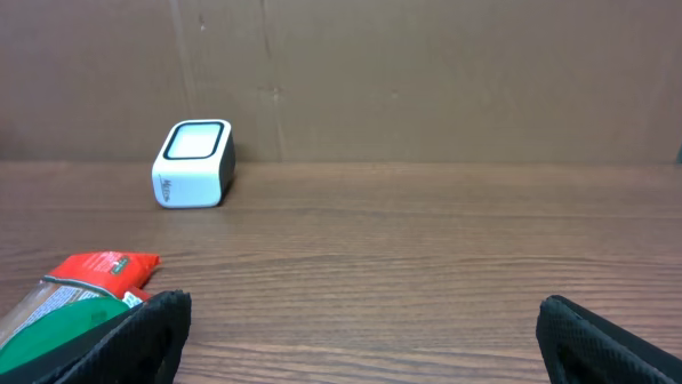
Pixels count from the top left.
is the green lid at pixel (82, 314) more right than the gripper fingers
No
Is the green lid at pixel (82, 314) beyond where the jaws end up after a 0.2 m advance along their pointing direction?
No
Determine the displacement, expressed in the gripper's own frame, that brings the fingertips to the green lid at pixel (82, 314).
0.174 m left; 0.101 m down; 0.098 m forward
